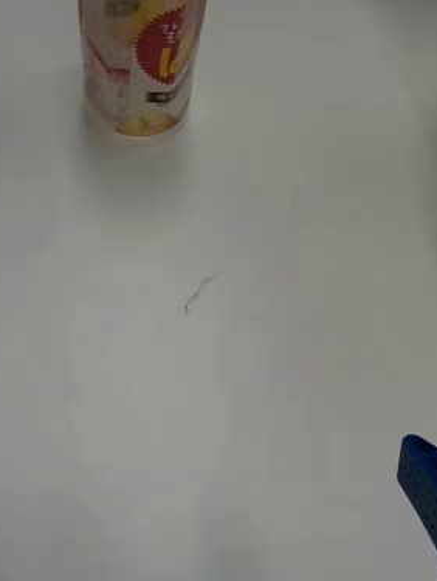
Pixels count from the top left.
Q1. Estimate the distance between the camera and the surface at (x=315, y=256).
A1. The camera is 15 in from the surface at (x=315, y=256).

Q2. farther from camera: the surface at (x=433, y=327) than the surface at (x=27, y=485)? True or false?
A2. True

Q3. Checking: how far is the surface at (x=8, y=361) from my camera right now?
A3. Roughly 12 in from the viewpoint.

